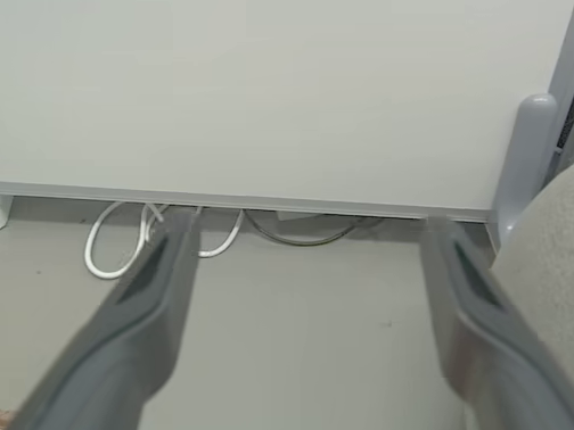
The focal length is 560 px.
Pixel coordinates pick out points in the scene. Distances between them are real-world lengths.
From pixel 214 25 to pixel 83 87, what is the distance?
0.560 ft

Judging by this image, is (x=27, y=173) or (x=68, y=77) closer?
(x=68, y=77)

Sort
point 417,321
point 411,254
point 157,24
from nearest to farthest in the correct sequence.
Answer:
point 157,24
point 417,321
point 411,254

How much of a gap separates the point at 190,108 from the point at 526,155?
382 mm

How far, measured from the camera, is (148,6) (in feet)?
1.811

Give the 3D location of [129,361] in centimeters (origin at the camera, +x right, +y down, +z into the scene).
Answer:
(-2.0, 1.9, 7.2)

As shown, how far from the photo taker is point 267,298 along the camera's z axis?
674 mm

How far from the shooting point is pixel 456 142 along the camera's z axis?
2.024 ft

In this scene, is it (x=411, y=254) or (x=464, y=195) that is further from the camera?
(x=411, y=254)

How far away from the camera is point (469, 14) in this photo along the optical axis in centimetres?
52.2

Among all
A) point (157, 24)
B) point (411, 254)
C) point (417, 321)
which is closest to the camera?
point (157, 24)

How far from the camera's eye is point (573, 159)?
2.007 ft

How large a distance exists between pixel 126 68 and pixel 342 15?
0.237m

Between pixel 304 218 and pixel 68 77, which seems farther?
pixel 304 218

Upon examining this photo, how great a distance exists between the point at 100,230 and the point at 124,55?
0.270 meters

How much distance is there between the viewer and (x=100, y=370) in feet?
0.226

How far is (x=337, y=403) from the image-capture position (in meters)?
0.565

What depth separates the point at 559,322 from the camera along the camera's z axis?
0.279 metres

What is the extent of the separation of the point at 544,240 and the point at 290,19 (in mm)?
339

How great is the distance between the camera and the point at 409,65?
0.563 meters

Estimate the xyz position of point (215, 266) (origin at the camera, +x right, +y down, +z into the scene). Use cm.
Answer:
(-9.2, 6.6, 71.7)

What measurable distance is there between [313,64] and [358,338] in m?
0.306

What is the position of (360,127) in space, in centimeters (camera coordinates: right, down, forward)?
(8.1, -9.8, 61.7)
